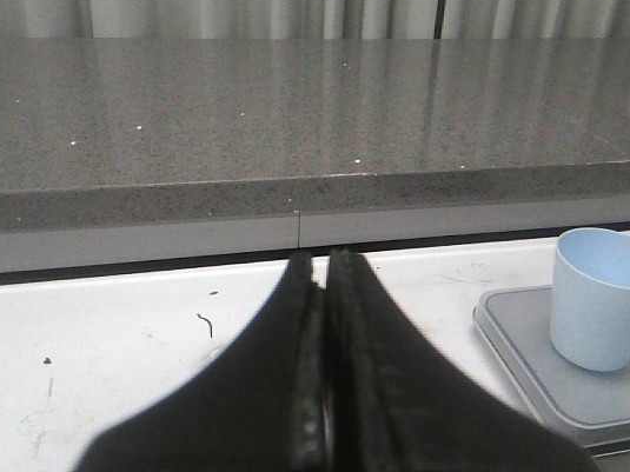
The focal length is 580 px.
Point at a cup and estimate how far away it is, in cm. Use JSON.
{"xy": [616, 300], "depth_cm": 38.3}
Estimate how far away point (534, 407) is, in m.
0.41
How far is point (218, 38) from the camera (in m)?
1.13
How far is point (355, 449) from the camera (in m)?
0.07
